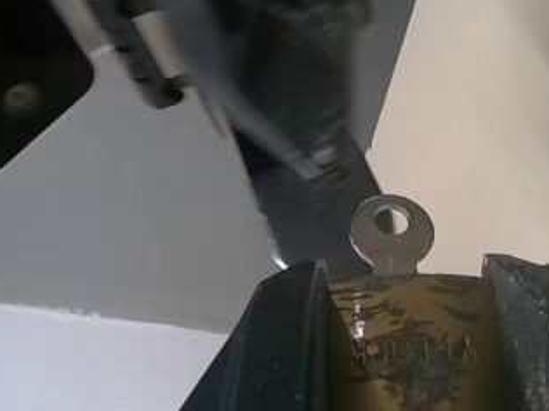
Does pixel column 390, row 278 appear closer to the camera than pixel column 515, row 59 in this picture? Return a boolean. Answer: True
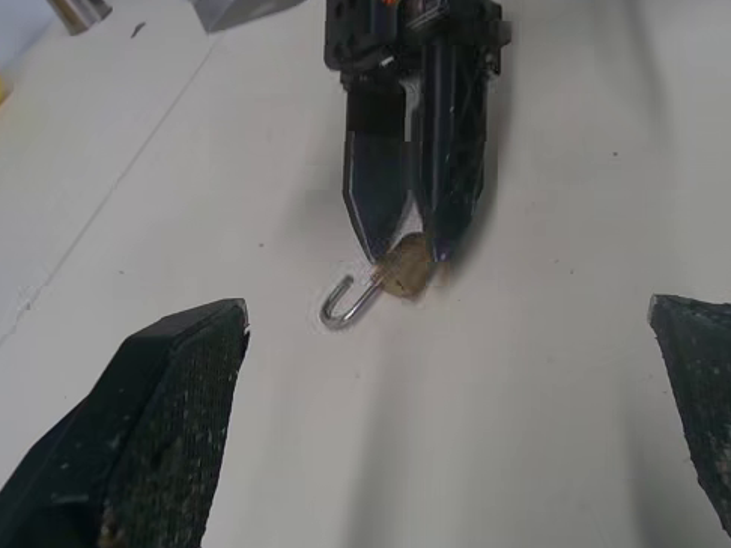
Does pixel column 721, row 276 appear closer to the camera than pixel column 2, row 350 in this picture? Return a boolean. Answer: True
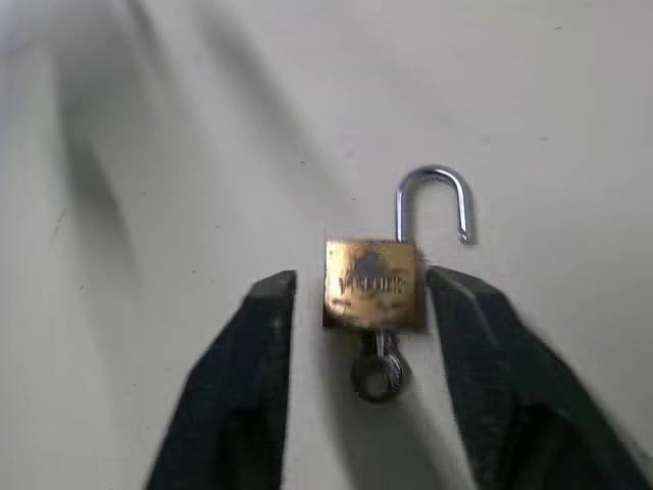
Does pixel column 258, row 362 appear closer to the camera than pixel column 396, row 76 in this picture? Return a boolean. Answer: True
